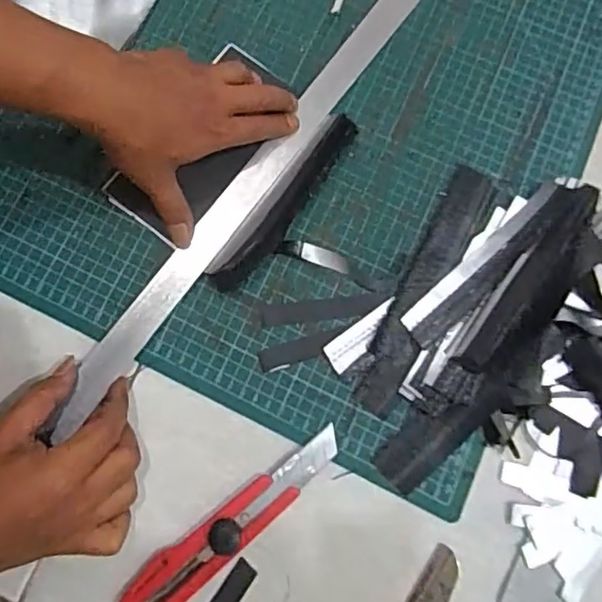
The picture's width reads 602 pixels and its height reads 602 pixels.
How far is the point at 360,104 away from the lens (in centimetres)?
46.6

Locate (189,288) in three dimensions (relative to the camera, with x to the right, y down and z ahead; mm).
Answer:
(-86, -12, 445)

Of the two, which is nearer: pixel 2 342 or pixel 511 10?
pixel 2 342

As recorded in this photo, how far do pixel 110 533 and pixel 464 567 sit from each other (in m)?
0.24

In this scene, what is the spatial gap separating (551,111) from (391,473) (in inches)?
12.23

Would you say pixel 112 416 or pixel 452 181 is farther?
pixel 452 181

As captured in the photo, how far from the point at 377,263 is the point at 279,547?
0.686ft

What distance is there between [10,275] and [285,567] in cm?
28.5

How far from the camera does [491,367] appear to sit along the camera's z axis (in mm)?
440

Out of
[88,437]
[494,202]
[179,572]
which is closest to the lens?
[88,437]

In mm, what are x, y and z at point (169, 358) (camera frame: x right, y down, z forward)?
(-99, 39, 442)

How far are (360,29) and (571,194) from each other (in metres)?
0.21

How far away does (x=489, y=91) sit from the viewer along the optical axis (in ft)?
1.56

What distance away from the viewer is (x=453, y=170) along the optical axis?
1.545ft

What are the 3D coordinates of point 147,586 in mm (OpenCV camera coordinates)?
(-104, 181, 425)

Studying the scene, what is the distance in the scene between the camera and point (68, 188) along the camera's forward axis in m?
0.44

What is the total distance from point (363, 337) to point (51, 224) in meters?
0.25

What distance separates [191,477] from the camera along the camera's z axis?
0.44 metres

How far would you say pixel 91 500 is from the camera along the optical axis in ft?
1.26

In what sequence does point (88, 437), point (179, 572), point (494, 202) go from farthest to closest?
point (494, 202) → point (179, 572) → point (88, 437)

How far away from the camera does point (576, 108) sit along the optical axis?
48.2 centimetres

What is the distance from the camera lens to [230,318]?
17.62 inches
